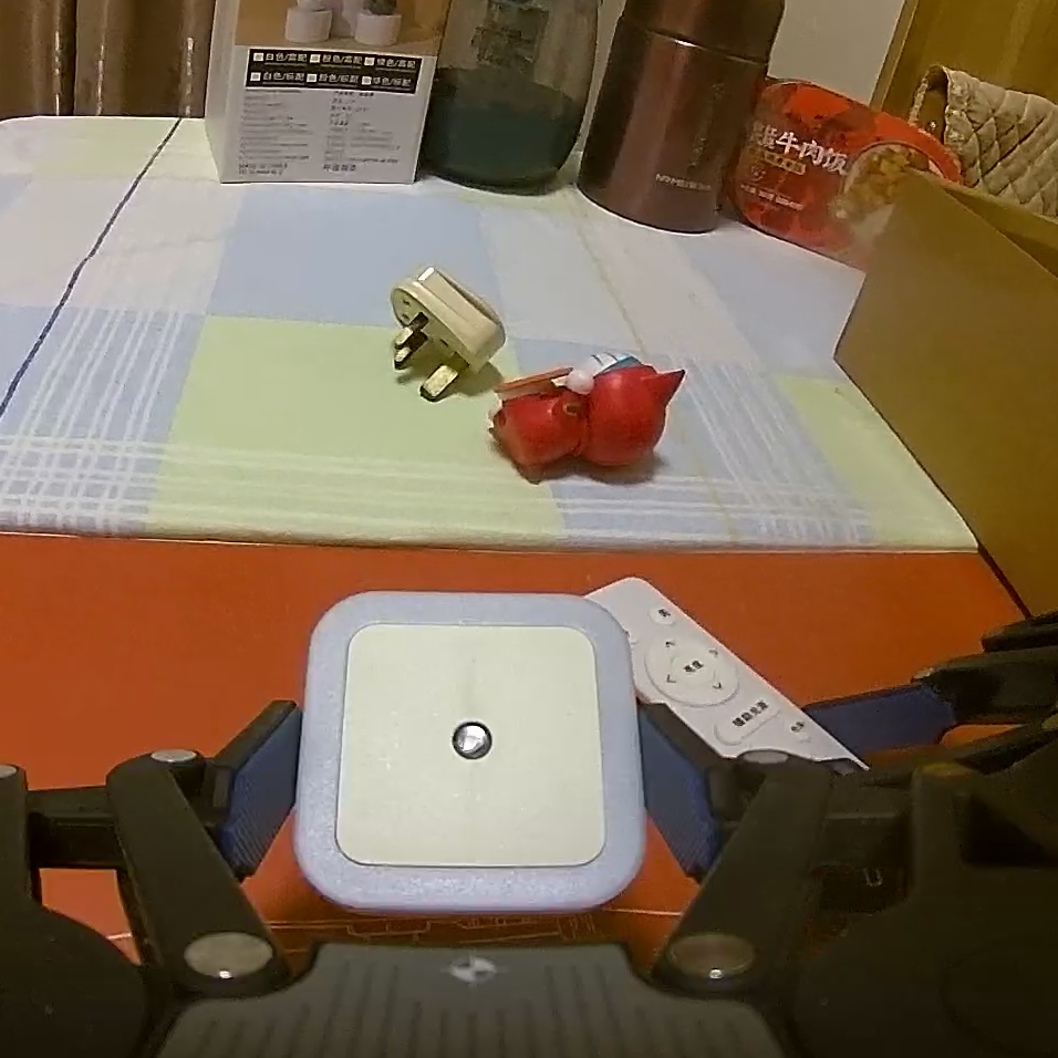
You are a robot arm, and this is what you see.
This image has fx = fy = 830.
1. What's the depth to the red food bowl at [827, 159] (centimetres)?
The camera is 56.0 cm from the red food bowl at [827, 159].
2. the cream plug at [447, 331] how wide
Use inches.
Looks like 2.0 in.
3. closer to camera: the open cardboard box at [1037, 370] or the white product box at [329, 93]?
The open cardboard box, it seems.
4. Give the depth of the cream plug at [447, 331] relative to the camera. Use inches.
Its depth is about 13.1 in.
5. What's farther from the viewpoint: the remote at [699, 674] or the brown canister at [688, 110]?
The brown canister is the farther one.
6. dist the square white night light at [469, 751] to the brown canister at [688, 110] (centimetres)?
About 50.1 cm.
